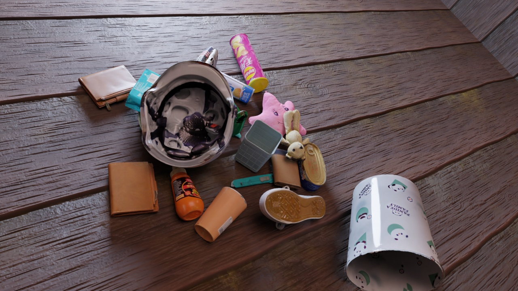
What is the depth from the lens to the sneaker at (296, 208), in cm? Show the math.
Edges: (263, 213), (321, 197)
Real size across the line of sight ≈ 16.1 cm
Size in pixels = √((321 - 263)² + (213 - 197)²) = 60 px
Focal length ≈ 370 px
Distance from the camera = focal length · real size / size in pixels = 370 · 16.1 / 60 = 99.3 cm
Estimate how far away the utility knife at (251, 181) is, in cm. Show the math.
Edges: (230, 184), (273, 178)
Real size across the line of sight ≈ 11.9 cm
Size in pixels = √((273 - 230)² + (184 - 178)²) = 43 px
Distance from the camera = focal length · real size / size in pixels = 370 · 11.9 / 43 = 102.4 cm
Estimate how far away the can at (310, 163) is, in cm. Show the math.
Edges: (308, 142), (314, 191)
Real size across the line of sight ≈ 14.6 cm
Size in pixels = √((314 - 308)² + (191 - 142)²) = 49 px
Distance from the camera = focal length · real size / size in pixels = 370 · 14.6 / 49 = 110.2 cm
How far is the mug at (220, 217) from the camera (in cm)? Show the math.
Edges: (238, 192), (202, 238)
Real size across the line of sight ≈ 14.2 cm
Size in pixels = √((238 - 202)² + (238 - 192)²) = 58 px
Distance from the camera = focal length · real size / size in pixels = 370 · 14.2 / 58 = 90.6 cm
